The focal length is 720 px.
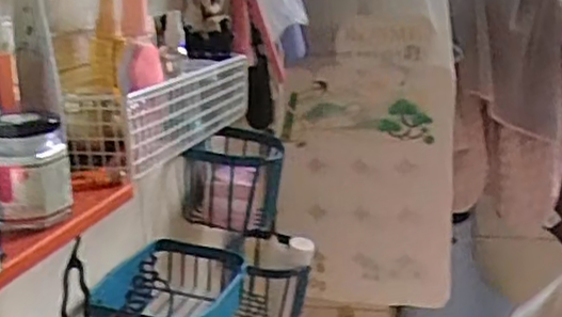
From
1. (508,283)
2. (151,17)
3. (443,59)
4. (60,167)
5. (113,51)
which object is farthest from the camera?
(508,283)

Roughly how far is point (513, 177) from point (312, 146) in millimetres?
380

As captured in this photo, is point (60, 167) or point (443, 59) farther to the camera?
point (443, 59)

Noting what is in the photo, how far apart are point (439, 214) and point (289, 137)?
0.278m

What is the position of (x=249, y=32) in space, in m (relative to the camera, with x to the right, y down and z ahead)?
(-0.044, -0.173, 0.987)

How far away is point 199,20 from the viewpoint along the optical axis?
0.934m

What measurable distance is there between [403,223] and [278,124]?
0.878 feet

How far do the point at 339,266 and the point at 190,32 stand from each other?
56.7 cm

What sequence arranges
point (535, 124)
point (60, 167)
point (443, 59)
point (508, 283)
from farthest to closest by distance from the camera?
point (508, 283) > point (535, 124) > point (443, 59) > point (60, 167)

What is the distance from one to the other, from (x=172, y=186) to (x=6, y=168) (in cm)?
51.0

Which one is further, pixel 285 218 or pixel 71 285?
pixel 285 218

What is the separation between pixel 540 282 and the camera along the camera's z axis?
1.709 metres

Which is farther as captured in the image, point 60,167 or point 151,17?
point 151,17

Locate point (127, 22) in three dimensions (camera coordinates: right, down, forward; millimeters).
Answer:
(-151, -133, 704)

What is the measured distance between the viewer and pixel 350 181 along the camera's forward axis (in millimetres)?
1224

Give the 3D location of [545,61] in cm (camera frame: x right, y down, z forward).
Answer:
(43.0, -15.8, 118.3)

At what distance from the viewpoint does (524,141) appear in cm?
126.5

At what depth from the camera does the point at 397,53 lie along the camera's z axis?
3.735ft

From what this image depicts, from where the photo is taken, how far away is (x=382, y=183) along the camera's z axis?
1.208 metres

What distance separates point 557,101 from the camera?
1224 millimetres

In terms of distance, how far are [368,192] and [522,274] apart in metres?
0.674

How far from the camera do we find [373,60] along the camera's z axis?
1189mm

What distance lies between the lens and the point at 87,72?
71.5 cm
